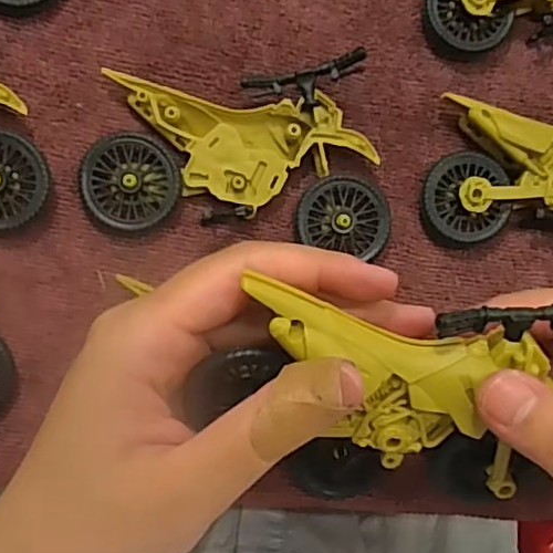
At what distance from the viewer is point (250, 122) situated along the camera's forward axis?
0.872 feet

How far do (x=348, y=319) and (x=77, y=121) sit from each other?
5.87 inches

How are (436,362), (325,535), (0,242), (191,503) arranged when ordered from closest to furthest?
1. (191,503)
2. (436,362)
3. (0,242)
4. (325,535)

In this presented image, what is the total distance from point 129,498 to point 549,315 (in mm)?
121

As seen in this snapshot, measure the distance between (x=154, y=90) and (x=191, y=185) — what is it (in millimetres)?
38

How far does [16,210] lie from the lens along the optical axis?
0.252m

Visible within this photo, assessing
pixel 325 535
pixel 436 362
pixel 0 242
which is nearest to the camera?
pixel 436 362

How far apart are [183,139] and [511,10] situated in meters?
0.146

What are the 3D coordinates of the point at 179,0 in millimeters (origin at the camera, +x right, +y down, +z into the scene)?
(-38, -109, 273)

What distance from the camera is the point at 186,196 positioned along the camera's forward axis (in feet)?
0.866

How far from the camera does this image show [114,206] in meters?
0.257

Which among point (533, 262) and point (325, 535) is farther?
point (325, 535)

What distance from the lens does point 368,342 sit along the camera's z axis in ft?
0.574

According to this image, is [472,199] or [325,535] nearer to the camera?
[472,199]

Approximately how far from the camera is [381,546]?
14.43 inches

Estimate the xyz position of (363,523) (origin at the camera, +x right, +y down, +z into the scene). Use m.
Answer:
(0.052, 0.147, 0.383)

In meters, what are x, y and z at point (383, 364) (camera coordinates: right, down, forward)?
(0.029, 0.024, 0.176)

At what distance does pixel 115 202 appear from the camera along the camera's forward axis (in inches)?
10.15

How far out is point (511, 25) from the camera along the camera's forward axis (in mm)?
283

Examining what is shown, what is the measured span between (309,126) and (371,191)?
0.036m

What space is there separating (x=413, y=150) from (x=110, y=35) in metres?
0.129

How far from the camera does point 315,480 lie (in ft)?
1.390

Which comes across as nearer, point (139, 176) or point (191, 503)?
point (191, 503)
